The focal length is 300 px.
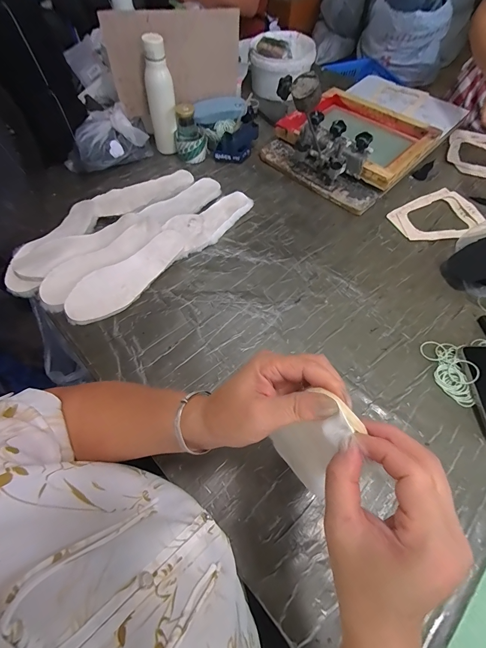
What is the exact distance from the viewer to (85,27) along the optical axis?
0.895 meters

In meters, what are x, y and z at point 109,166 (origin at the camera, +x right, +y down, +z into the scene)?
(-0.356, -0.420, 0.794)

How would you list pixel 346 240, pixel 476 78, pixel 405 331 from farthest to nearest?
pixel 476 78
pixel 346 240
pixel 405 331

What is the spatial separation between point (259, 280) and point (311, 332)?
0.516ft

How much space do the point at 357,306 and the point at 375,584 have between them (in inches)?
19.18

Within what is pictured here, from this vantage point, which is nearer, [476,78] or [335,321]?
[335,321]

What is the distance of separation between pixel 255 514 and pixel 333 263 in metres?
0.491

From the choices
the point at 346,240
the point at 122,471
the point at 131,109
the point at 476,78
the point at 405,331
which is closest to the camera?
the point at 122,471

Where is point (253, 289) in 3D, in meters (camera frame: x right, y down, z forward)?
(0.023, -0.072, 0.613)

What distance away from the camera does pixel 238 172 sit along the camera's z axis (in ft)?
2.620

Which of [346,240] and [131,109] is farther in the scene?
[131,109]

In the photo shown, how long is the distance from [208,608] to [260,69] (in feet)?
4.078

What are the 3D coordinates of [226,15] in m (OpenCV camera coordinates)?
(-0.038, -0.722, 0.694)

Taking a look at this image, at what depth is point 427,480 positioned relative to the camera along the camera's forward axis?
16.9cm

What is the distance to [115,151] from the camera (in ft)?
2.530

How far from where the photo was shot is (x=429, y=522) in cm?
15.7

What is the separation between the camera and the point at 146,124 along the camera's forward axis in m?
0.823

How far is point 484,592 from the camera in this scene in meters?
0.400

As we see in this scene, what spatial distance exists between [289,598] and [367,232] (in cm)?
68.3

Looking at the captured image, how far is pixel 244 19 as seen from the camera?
1231 millimetres

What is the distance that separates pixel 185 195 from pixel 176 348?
413 mm

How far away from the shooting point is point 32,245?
625mm

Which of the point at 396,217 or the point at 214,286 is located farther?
the point at 396,217
